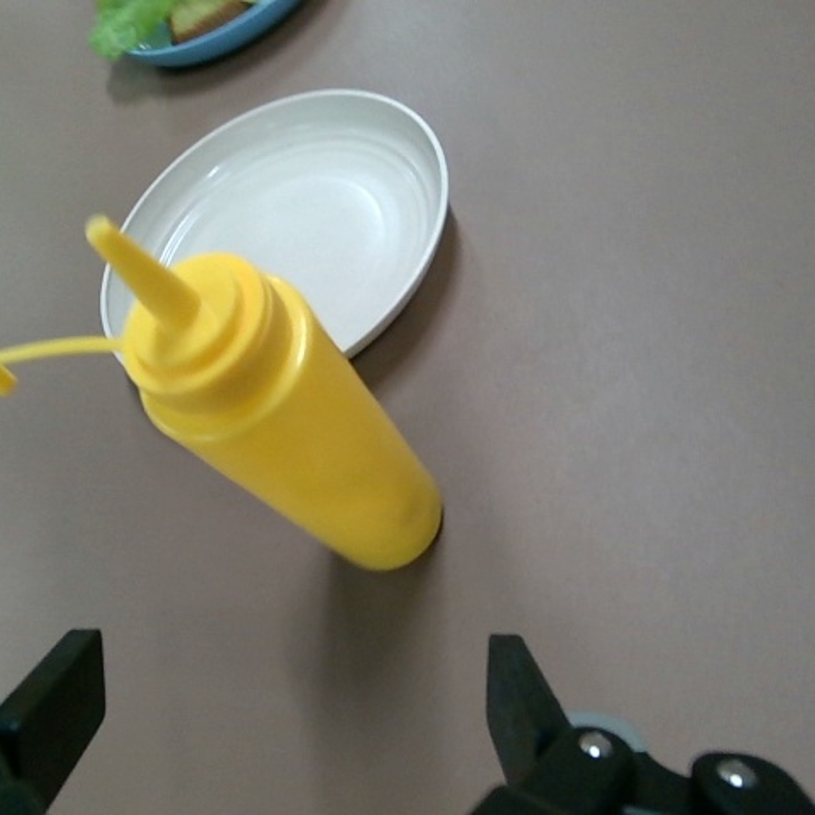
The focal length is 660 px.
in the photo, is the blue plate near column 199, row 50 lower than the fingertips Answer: no
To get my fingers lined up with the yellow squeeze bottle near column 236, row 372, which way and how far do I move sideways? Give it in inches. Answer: 0.5 in left
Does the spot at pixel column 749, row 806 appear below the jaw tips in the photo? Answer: yes
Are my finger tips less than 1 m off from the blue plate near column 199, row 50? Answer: yes
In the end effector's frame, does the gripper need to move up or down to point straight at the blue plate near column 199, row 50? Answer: up
